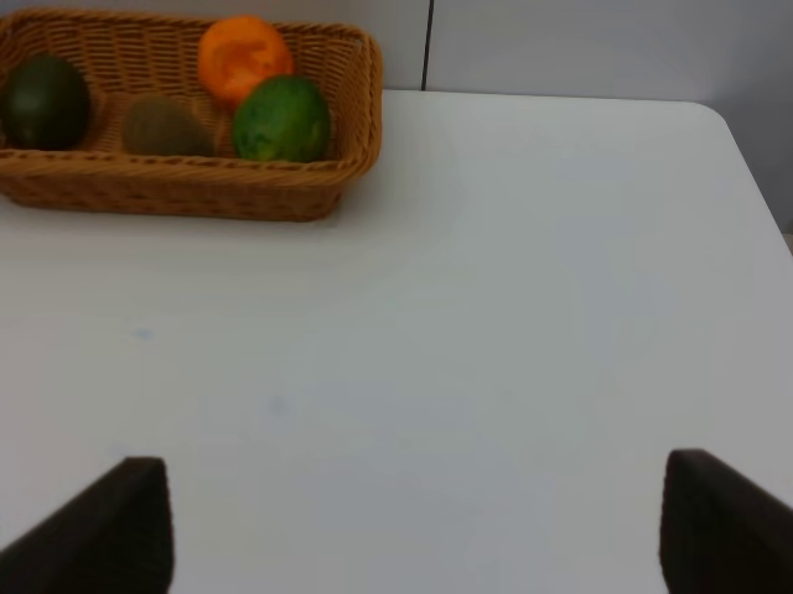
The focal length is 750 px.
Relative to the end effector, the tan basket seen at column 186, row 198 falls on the left.
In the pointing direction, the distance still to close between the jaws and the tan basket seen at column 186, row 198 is 15.9 inches.
